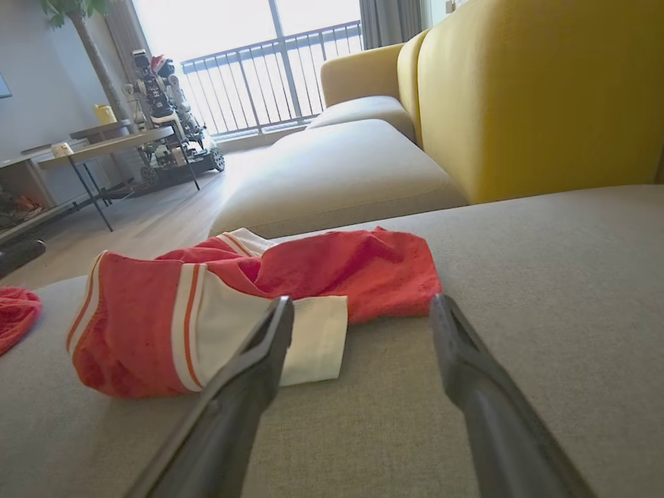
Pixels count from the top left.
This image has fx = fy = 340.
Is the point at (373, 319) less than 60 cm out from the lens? Yep
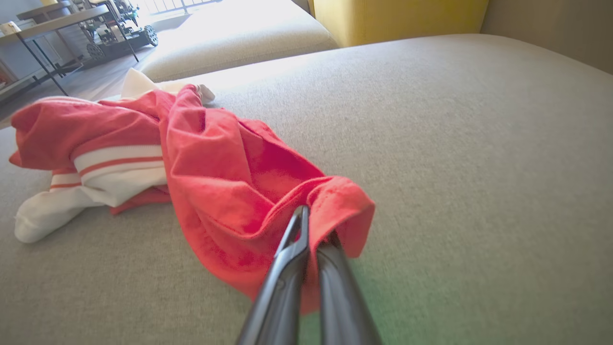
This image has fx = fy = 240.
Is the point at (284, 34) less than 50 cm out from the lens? Nope
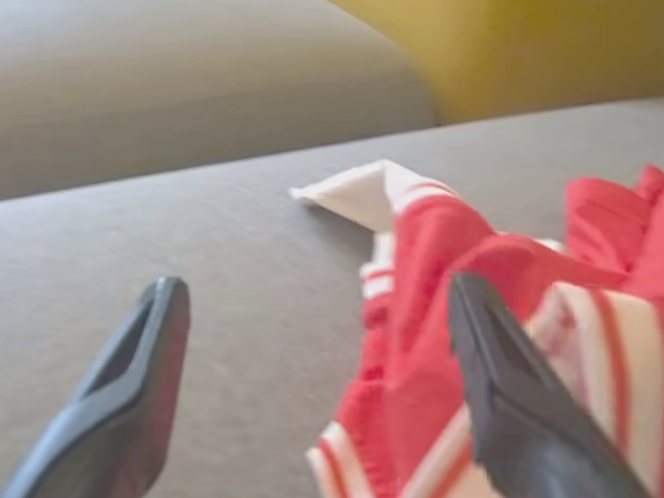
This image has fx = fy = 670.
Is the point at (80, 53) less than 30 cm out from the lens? Nope
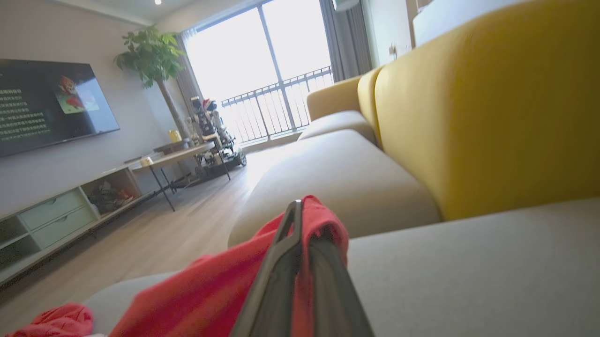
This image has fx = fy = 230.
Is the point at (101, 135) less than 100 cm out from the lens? Nope
